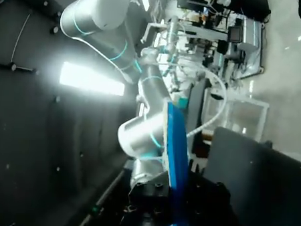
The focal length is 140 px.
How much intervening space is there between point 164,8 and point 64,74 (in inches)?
180.52

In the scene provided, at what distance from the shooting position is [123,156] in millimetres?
5648

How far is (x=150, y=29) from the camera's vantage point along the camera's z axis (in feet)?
5.899

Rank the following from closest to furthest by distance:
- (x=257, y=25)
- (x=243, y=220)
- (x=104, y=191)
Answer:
(x=243, y=220), (x=257, y=25), (x=104, y=191)

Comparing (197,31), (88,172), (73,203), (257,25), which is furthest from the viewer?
(88,172)

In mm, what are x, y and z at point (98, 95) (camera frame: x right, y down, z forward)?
(-1467, -498, 3768)

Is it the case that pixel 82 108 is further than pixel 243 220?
Yes

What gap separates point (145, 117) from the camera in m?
0.355

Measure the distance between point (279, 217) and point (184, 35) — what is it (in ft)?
6.593

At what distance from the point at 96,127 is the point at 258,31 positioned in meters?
4.227

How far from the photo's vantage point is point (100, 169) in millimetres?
4279

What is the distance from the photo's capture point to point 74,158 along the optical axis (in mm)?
3111

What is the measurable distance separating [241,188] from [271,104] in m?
1.227

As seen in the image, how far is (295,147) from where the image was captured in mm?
585

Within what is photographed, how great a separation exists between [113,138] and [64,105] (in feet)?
8.757

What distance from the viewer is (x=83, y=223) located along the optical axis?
2736mm

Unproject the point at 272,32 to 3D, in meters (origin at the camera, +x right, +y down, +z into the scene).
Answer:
(1.299, -0.971, 0.947)

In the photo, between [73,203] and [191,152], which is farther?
[73,203]

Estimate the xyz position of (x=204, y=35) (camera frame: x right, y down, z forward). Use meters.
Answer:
(0.707, -1.104, 1.666)

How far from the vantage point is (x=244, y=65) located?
1.566m

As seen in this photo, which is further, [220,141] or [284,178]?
[220,141]

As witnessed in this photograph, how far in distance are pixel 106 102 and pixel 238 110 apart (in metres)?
3.589

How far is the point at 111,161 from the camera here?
16.142 ft
